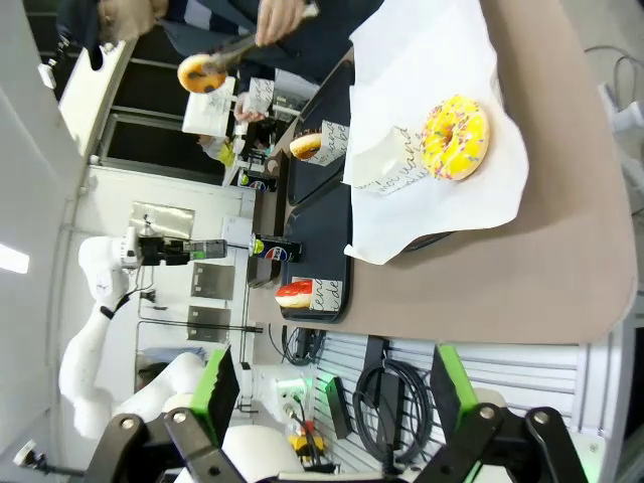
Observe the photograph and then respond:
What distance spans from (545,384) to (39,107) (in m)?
3.139

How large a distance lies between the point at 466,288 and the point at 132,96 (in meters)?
4.165

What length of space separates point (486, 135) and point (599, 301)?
18.5cm

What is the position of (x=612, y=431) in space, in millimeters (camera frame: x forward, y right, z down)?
(263, 309, 195)

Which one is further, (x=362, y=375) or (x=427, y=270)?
(x=362, y=375)

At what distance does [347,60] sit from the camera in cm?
71.0

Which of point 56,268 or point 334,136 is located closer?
point 334,136

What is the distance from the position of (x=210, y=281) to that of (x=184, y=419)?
11.713 ft

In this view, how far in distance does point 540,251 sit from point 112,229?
367.7cm

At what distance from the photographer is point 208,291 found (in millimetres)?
3459

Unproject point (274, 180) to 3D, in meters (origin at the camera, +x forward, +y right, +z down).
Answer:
(1.054, -0.143, -0.200)

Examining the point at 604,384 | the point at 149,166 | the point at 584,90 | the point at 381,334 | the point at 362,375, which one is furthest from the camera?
the point at 149,166

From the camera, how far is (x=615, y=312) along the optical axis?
0.203m

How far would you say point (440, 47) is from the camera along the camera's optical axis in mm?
387

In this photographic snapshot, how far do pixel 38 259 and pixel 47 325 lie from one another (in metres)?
0.643

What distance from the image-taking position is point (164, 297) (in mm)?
3278

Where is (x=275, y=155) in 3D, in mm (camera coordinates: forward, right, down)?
(1113, -149, -292)

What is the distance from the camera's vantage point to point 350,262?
593mm

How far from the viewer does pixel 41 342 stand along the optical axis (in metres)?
2.462

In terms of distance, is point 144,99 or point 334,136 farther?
point 144,99

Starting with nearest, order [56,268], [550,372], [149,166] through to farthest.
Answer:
[550,372], [56,268], [149,166]

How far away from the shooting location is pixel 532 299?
0.919 ft

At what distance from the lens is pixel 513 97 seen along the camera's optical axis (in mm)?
313
